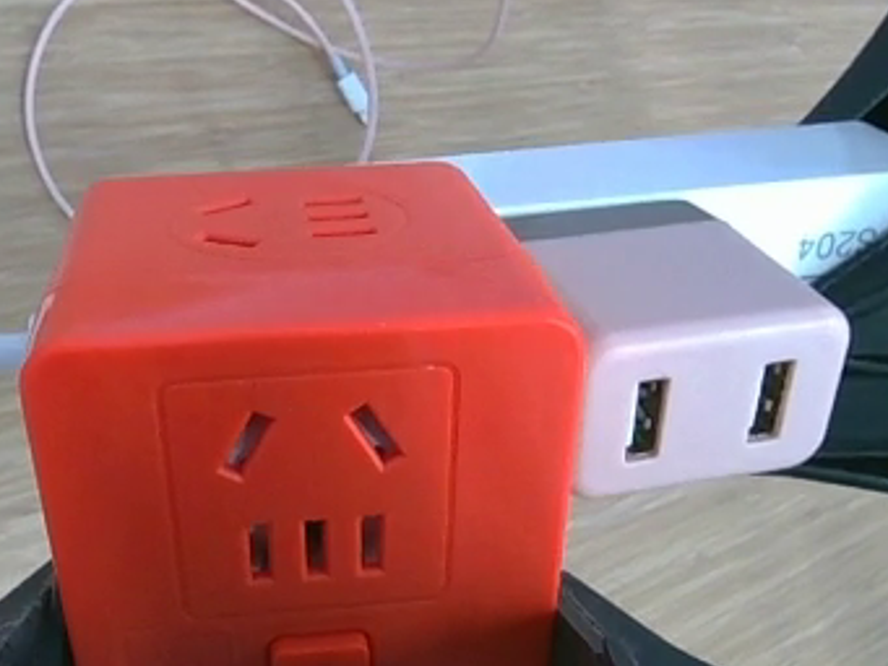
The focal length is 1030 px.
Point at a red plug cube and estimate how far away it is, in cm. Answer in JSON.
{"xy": [300, 381], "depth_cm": 10.1}
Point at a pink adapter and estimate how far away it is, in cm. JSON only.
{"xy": [717, 355], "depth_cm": 12.9}
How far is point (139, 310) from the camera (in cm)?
10.3
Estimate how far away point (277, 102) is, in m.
0.408
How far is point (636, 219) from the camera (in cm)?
15.7
